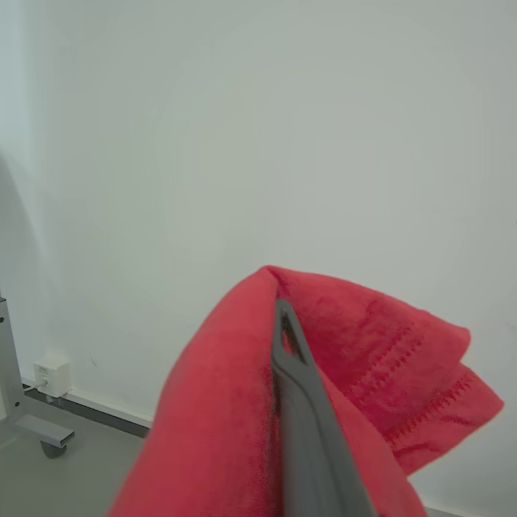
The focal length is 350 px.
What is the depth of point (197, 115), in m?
0.633
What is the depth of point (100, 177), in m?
0.756
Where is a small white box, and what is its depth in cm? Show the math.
Position in the image: (50, 368)
Opposite edges: (50, 356), (54, 396)
Apparent size = sqrt((54 - 50)**2 + (396 - 356)**2) = 40 px
True size ~ 10.8 cm
Depth = focal length * true size / apparent size = 350 * 10.8 / 40 = 94.5 cm
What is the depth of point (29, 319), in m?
0.976
